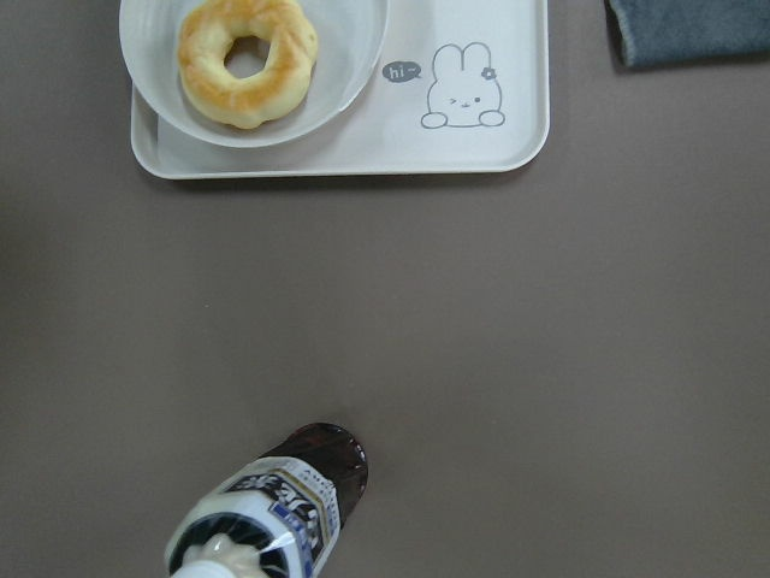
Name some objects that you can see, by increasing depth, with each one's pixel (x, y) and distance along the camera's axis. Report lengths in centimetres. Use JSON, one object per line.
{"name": "dark plastic bottle", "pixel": [283, 514], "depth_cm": 23.3}
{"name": "blue cloth", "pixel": [652, 31], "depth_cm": 38.0}
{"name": "ring-shaped bread", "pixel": [207, 34], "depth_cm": 39.7}
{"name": "white tray", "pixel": [456, 86], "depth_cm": 40.6}
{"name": "white plate", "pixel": [351, 33], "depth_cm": 41.3}

